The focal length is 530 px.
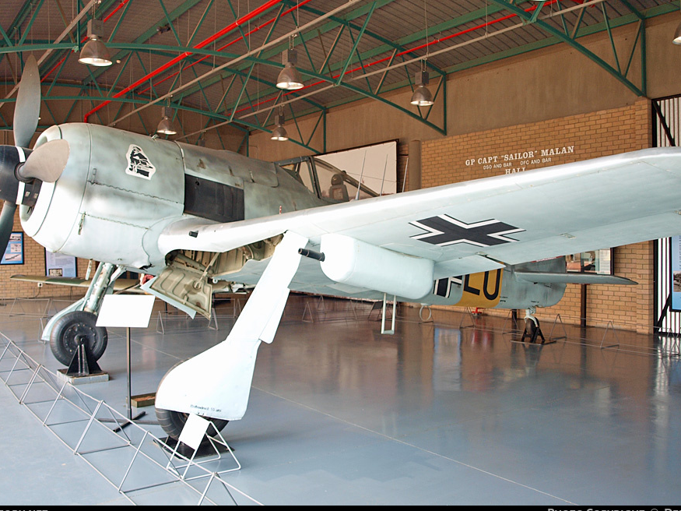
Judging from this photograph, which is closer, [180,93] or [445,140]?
[445,140]

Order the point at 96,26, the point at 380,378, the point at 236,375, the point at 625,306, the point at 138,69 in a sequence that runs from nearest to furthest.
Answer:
the point at 236,375, the point at 380,378, the point at 96,26, the point at 625,306, the point at 138,69

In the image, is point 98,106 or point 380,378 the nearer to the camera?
point 380,378

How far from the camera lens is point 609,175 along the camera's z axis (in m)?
2.72

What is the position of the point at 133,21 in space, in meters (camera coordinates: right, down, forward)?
(-5.60, -6.33, 14.35)

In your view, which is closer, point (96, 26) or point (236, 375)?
point (236, 375)

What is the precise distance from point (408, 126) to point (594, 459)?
533 inches

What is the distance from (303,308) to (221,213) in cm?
1103

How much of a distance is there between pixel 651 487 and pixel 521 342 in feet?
21.6

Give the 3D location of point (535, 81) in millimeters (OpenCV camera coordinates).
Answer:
(4876, -4359, 13048)

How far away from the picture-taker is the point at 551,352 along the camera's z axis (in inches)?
358

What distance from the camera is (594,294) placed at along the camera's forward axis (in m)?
12.3

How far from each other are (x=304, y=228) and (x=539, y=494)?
2.53m

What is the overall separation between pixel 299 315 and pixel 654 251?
899cm

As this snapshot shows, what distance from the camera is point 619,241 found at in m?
3.69

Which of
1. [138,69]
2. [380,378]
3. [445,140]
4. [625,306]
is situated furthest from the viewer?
[138,69]

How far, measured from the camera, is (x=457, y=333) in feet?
37.4

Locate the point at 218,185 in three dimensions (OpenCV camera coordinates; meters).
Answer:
(-1.38, -0.80, 5.98)

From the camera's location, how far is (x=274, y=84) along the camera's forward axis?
1881cm

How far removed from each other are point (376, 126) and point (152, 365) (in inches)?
479

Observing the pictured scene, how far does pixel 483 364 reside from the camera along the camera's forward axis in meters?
8.08

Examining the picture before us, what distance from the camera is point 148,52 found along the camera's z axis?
56.2 ft

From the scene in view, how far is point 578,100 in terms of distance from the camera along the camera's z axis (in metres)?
12.2
